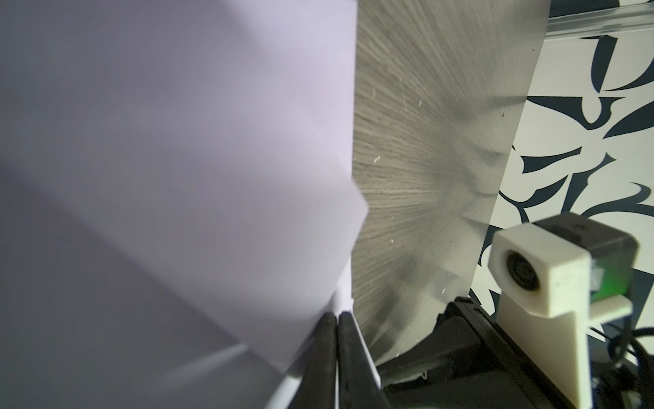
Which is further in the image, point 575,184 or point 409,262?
point 575,184

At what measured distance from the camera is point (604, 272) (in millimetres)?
96

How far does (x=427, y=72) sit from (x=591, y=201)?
0.674m

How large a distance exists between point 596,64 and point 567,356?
71.7 cm

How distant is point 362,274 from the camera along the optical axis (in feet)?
0.371

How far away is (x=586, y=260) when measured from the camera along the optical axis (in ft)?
0.304

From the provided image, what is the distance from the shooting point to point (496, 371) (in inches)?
4.79

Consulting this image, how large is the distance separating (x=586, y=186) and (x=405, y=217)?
25.89 inches

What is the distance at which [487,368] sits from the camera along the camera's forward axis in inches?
5.28

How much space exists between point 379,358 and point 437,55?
0.607 ft

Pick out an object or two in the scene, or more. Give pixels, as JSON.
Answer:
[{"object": "folds", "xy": [176, 141]}]

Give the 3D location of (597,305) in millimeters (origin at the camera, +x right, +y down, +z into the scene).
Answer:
(117, 46, 101)

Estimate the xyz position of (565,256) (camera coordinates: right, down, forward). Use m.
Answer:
(0.097, 0.024, 0.096)

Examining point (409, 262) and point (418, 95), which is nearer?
point (418, 95)

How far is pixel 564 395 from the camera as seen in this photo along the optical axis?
0.114 m

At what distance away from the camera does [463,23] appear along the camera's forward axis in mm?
132

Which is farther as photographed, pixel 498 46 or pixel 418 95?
pixel 498 46

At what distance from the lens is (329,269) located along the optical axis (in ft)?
0.291
